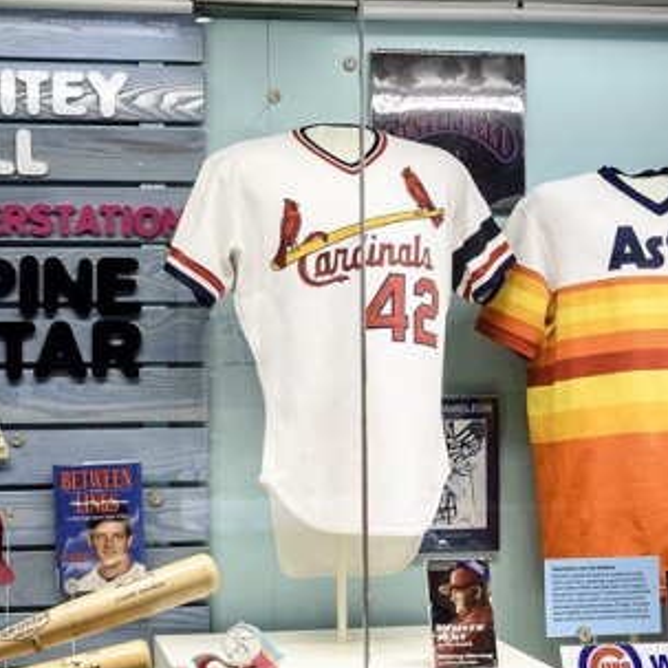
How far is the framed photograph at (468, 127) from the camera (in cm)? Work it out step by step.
Edges: (497, 52), (498, 214)
Real size ≈ 24.1 cm
Size in the image = √((498 − 497)² + (214 − 52)²) = 162 px
Focal length ≈ 1550 px
Depth = focal length × real size ÷ size in the image = 1550 × 24.1 ÷ 162 = 230.6 cm
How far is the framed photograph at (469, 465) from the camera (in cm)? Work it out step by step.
Edges: (460, 395), (460, 554)
Real size ≈ 24.1 cm
Size in the image = 554 − 395 = 159 px
Depth = focal length × real size ÷ size in the image = 1550 × 24.1 ÷ 159 = 234.9 cm
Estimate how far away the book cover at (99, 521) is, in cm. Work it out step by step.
Edges: (99, 462), (99, 589)
Real size ≈ 16.5 cm
Size in the image = 589 − 462 = 127 px
Depth = focal length × real size ÷ size in the image = 1550 × 16.5 ÷ 127 = 201.4 cm
